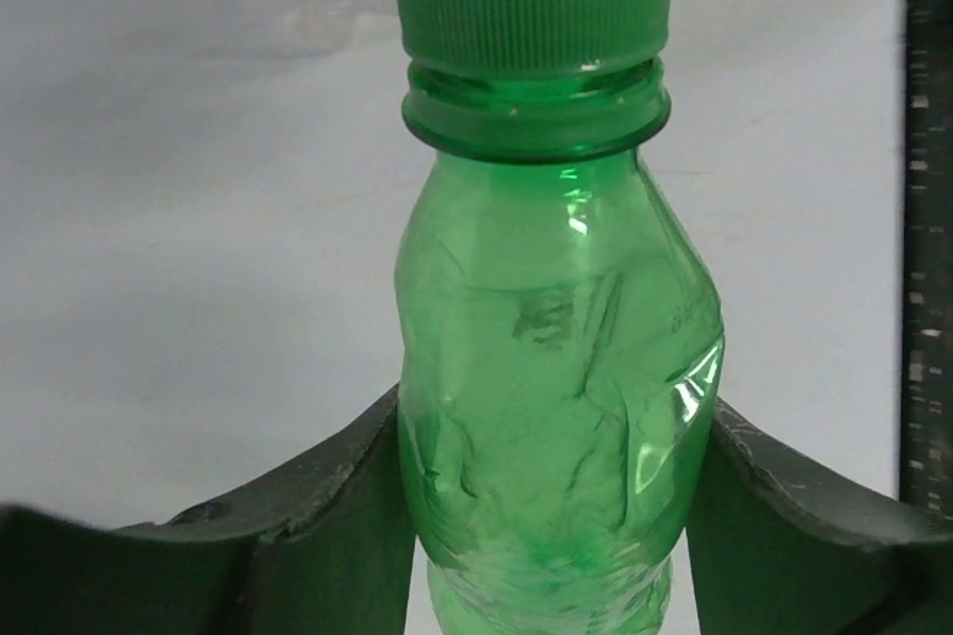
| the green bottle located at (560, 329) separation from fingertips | 7.0 centimetres |
